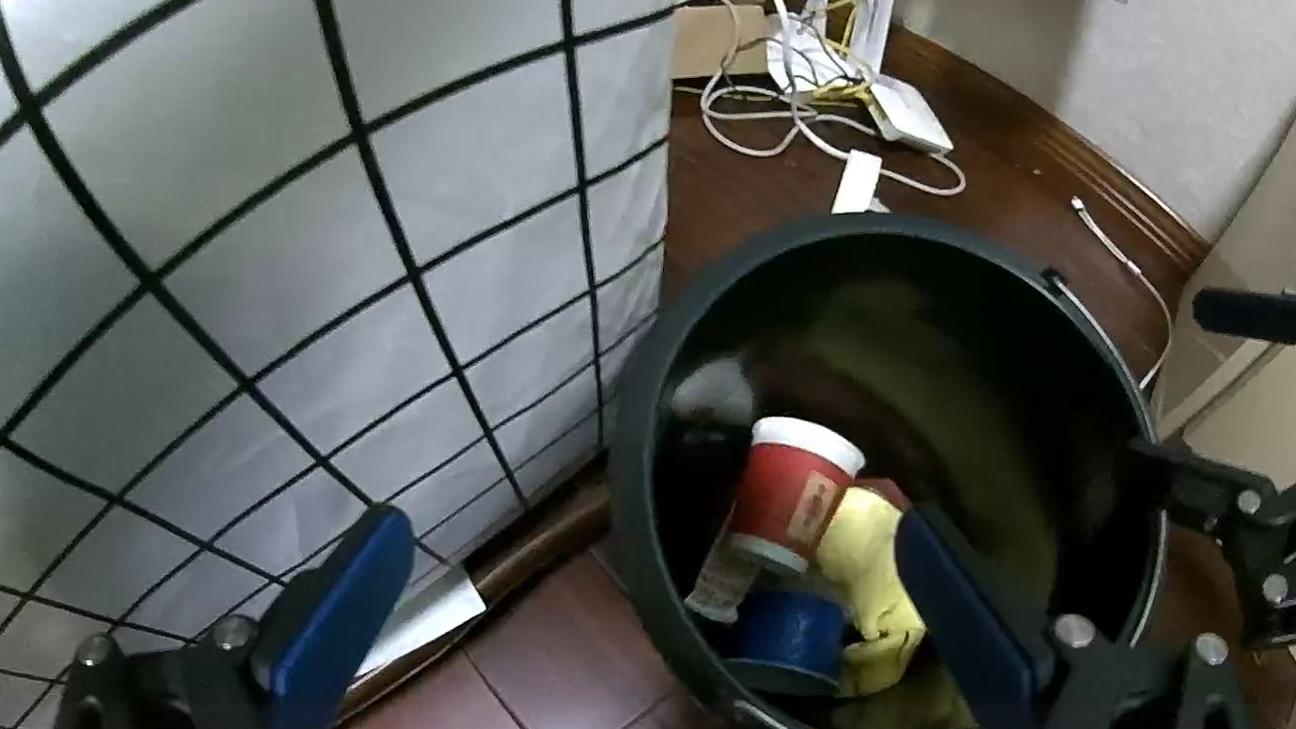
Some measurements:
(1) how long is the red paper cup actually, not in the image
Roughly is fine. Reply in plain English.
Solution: The longest visible dimension of the red paper cup is 8 cm.
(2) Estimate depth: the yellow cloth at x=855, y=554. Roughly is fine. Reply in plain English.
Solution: The yellow cloth at x=855, y=554 sits 32 cm from the camera.
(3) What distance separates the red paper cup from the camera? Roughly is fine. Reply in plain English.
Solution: The distance from the camera to the red paper cup is 31 cm.
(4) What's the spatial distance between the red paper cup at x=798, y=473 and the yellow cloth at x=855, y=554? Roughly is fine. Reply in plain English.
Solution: Between the red paper cup at x=798, y=473 and the yellow cloth at x=855, y=554, the distance is 7 cm.
